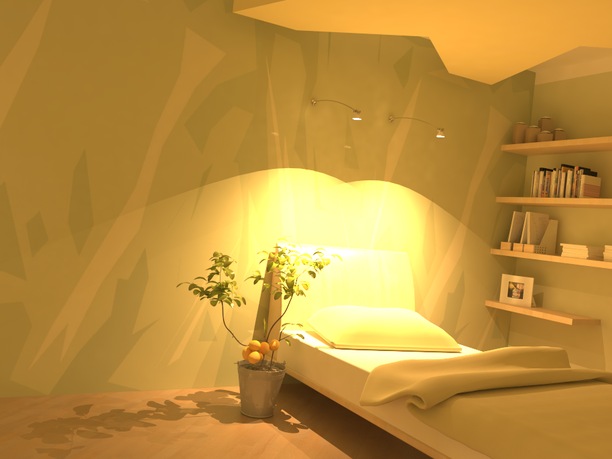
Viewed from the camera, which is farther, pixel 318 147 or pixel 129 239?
pixel 318 147

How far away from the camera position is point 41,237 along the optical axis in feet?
9.85

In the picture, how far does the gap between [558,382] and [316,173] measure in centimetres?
185

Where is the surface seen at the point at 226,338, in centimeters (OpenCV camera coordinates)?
(-48, 65, 355)

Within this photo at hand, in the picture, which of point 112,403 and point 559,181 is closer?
point 112,403

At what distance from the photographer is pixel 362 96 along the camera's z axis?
394 centimetres

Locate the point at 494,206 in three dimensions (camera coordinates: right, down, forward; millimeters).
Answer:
(1448, -176, 4602)

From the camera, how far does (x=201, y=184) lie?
341cm

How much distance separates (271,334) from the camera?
141 inches

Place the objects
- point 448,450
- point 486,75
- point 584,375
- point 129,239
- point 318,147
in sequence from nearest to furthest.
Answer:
point 448,450
point 584,375
point 129,239
point 318,147
point 486,75

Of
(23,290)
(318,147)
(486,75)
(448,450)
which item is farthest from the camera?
(486,75)

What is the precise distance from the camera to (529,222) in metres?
4.37

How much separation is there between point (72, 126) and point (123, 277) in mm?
841

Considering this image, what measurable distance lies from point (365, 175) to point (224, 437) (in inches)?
77.5

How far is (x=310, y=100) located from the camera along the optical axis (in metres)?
3.74

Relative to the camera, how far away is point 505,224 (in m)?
4.67

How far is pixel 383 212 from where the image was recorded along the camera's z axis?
4.07 metres

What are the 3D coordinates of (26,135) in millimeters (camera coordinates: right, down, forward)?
(-1399, -473, 2939)

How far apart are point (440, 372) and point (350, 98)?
1.96 m

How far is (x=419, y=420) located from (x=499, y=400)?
0.32 meters

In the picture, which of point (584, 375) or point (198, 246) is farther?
point (198, 246)

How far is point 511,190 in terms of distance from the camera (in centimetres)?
468

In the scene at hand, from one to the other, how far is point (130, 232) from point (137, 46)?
1.01m
